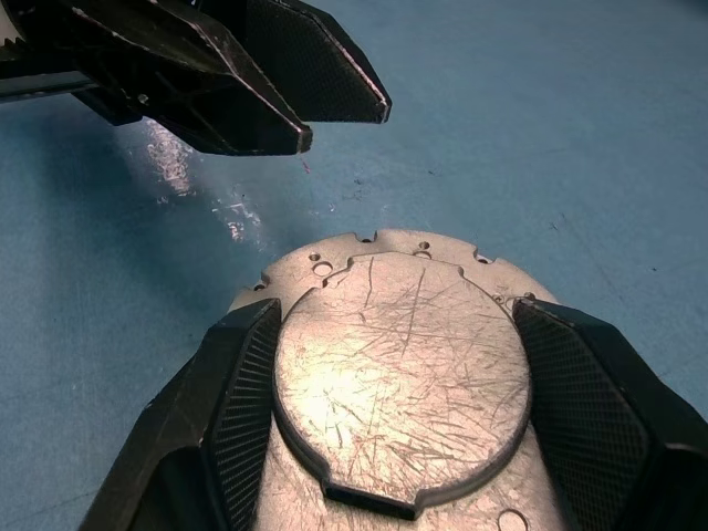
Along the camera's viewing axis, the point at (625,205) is twenty centimetres out.
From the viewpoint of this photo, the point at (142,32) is nine centimetres away.
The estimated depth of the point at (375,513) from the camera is seven centimetres.
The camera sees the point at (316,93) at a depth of twelve centimetres.
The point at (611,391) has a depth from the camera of seven centimetres.
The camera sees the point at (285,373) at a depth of nine centimetres.
